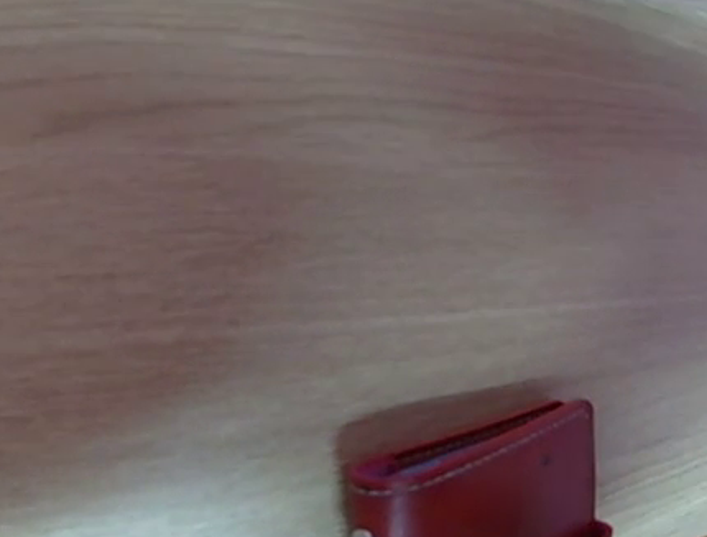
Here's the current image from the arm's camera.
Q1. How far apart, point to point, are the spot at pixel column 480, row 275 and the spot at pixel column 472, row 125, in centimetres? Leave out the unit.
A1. 3.8

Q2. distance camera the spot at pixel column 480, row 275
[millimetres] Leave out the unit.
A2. 176

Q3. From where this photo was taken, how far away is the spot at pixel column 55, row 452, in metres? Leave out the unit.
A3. 0.128

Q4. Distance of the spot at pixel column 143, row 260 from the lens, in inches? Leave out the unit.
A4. 5.4

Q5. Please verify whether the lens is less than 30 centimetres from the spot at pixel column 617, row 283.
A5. Yes.

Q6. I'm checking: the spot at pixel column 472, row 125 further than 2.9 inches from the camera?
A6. Yes.

